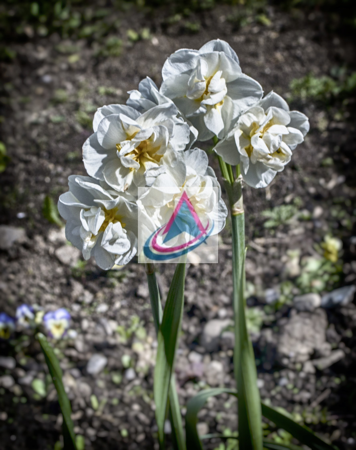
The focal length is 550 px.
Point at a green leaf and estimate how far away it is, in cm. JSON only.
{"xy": [168, 346], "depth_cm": 24.2}
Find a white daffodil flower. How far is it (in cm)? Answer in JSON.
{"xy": [136, 146], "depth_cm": 20.0}
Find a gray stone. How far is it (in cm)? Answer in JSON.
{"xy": [301, 336], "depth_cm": 37.6}
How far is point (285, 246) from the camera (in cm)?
43.1
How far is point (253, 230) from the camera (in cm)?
43.2
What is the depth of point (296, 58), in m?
0.519
